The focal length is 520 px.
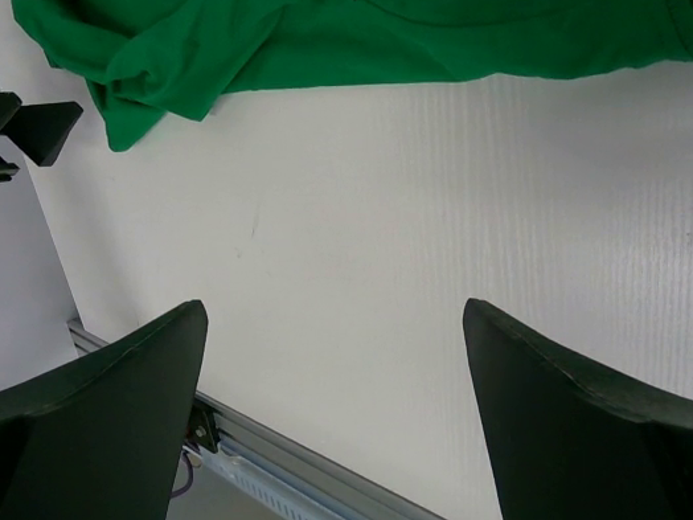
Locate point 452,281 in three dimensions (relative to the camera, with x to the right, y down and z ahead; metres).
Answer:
(0.067, 0.013, 0.328)

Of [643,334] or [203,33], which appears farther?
[203,33]

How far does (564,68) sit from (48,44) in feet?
1.40

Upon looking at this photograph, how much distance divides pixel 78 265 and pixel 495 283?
64.3 cm

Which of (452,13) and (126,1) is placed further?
(126,1)

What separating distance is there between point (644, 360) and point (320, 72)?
9.68 inches

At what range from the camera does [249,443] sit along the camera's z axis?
23.13 inches

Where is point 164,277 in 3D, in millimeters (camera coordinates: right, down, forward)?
(-205, 19, 577)

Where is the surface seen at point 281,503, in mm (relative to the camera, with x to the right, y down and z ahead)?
(-75, 279, 592)

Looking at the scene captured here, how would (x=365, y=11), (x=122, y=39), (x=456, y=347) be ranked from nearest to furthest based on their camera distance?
(x=365, y=11) < (x=456, y=347) < (x=122, y=39)

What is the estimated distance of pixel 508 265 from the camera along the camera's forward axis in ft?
0.98

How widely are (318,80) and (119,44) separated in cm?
19.9

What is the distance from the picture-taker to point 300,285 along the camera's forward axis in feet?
1.40

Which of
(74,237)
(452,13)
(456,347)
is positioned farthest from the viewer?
(74,237)

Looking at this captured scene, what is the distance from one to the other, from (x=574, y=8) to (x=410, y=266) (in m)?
0.18

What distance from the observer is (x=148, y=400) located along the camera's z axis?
0.349 ft

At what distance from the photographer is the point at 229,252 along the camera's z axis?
0.48 m

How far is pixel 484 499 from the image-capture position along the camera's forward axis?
0.38 metres

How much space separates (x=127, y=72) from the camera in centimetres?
39.4

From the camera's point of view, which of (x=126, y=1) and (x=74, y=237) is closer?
(x=126, y=1)

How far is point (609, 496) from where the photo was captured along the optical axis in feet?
0.24

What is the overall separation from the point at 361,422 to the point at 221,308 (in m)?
0.18

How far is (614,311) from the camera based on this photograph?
26.8 cm
